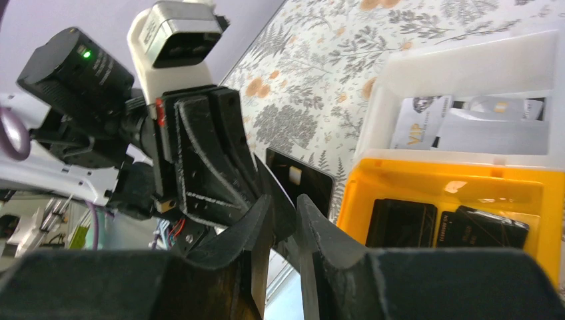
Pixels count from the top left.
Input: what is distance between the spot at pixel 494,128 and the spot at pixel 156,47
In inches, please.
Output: 11.8 in
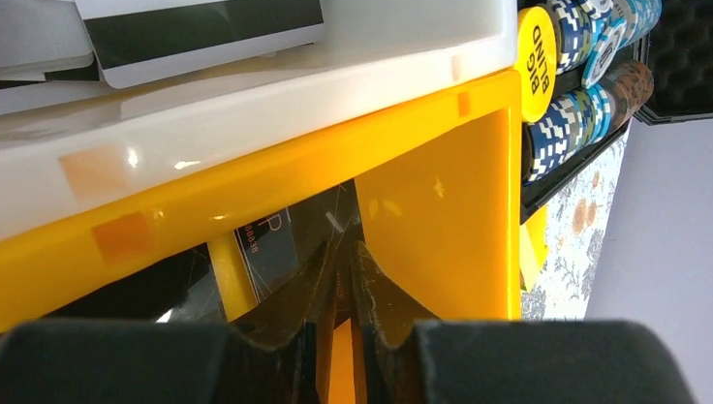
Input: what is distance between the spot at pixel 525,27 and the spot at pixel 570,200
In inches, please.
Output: 11.6 in
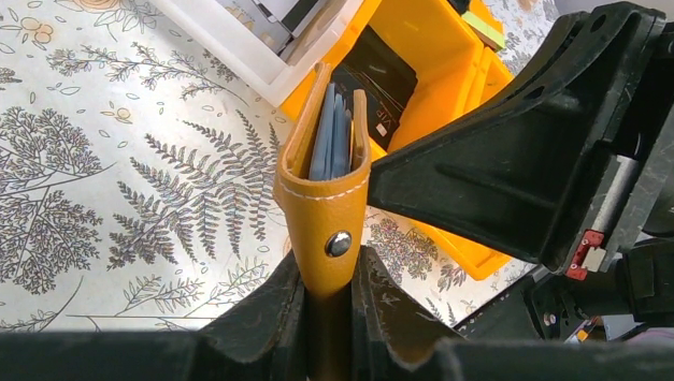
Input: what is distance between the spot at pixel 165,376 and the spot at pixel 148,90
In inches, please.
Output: 12.3 in
